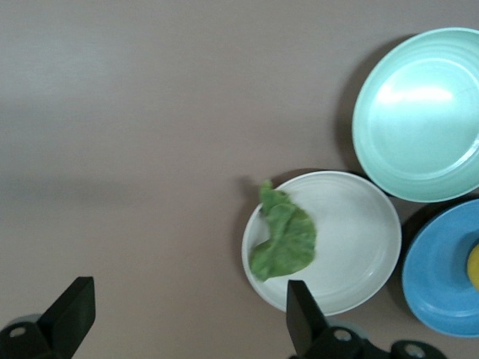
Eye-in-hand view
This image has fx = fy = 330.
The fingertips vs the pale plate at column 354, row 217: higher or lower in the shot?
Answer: Lower
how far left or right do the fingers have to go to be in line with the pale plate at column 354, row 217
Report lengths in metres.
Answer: Right: 0.19 m
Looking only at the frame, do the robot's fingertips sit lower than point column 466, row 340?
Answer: No
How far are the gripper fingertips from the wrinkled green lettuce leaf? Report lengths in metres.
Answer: 0.28 m
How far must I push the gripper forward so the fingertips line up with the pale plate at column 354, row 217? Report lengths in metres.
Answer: 0.26 m
